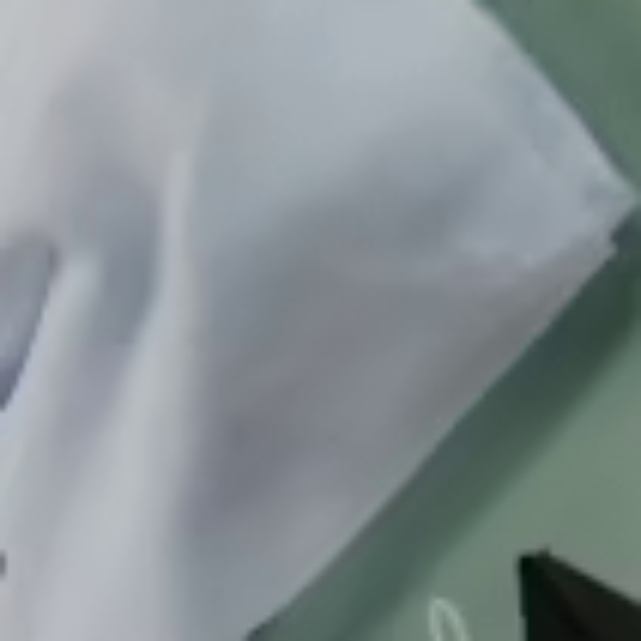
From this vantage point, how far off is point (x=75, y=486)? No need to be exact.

Maybe 31 cm.

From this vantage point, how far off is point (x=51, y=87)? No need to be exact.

Maybe 29 cm.

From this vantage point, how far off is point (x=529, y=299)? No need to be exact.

Maybe 24 cm.

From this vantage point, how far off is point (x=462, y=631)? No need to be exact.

Maybe 27 cm.

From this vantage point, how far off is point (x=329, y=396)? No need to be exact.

Maybe 27 cm.

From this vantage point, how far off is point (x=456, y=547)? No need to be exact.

Maybe 26 cm.

